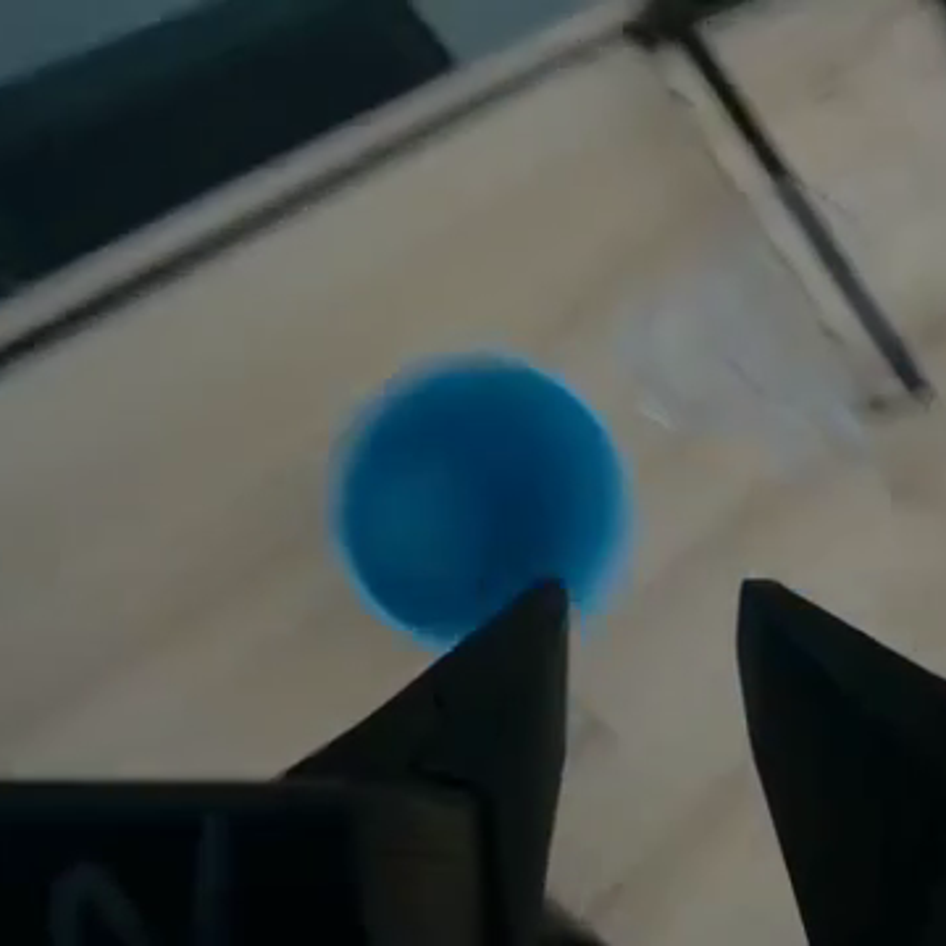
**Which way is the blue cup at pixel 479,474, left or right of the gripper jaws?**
left

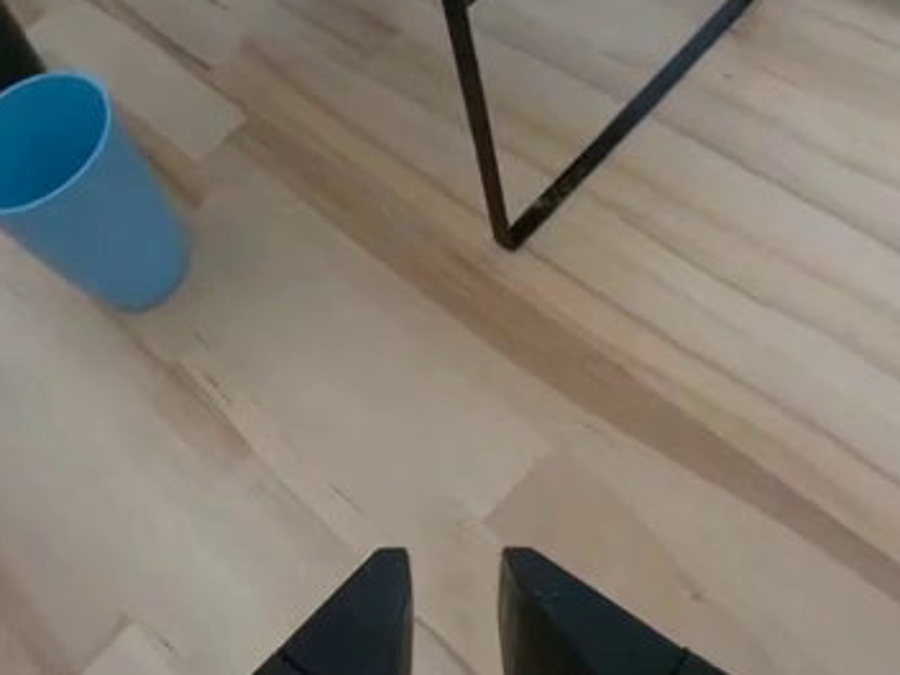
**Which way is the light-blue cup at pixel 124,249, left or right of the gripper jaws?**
left

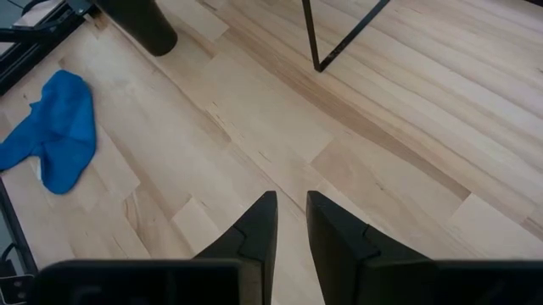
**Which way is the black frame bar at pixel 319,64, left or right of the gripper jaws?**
right

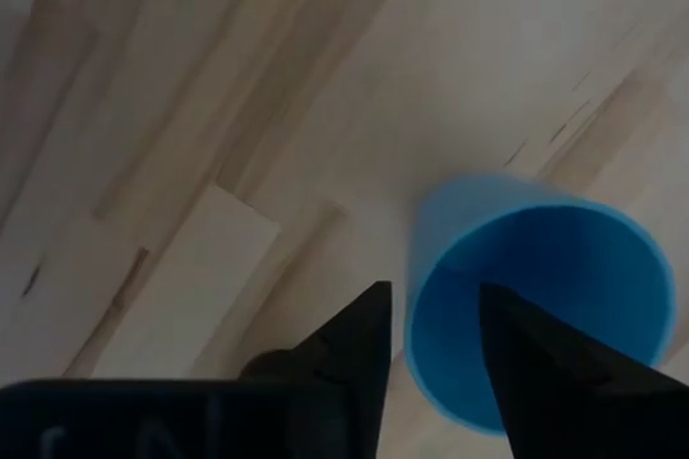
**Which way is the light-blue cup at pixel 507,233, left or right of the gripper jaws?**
right

